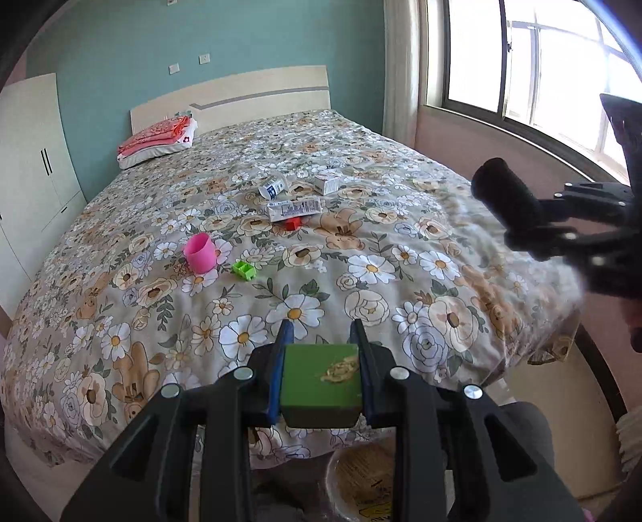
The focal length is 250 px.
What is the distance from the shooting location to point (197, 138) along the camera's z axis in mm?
1566

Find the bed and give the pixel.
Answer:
(401, 281)

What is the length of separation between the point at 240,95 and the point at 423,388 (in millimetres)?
2230

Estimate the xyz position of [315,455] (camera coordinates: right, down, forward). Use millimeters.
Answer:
(-11, 264, 273)

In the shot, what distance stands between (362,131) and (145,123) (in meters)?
1.833

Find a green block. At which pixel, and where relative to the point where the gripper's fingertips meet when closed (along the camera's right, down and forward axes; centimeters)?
[321, 378], offset (-0.1, 0.6, -4.5)

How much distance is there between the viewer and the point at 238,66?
1.452m

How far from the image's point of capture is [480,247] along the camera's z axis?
1.513ft

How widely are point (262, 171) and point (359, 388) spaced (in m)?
0.861

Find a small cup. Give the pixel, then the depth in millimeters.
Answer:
(274, 188), 611 millimeters

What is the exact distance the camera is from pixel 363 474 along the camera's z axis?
1.745 feet

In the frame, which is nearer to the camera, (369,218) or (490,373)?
(490,373)

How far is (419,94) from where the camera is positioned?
1507 millimetres

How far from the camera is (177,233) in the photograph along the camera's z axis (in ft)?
1.744

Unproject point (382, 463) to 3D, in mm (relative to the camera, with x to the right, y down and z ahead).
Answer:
(175, 586, 550)

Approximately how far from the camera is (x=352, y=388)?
8.1 cm

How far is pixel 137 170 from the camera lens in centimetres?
123.5

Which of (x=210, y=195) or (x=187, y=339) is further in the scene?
(x=210, y=195)

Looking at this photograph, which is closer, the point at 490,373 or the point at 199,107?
the point at 490,373

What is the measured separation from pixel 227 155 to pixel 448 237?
106.2 cm

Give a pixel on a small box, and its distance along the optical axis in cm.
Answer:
(327, 184), 62.9 cm

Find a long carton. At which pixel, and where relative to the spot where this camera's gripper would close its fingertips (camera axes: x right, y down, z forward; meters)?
(295, 209), offset (-0.064, -0.166, 0.409)
